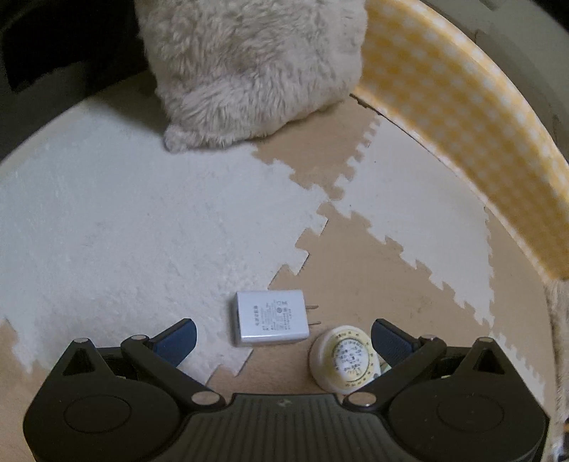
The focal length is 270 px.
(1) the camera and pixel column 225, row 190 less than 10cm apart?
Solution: Nope
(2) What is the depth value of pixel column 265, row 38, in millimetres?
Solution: About 167mm from the camera.
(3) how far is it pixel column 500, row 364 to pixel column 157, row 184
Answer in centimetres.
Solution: roughly 25.5cm
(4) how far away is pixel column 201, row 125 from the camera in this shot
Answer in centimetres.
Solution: Roughly 21.2cm.
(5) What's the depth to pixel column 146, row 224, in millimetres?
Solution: It's roughly 188mm from the lens.
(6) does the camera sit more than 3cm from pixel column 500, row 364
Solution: Yep
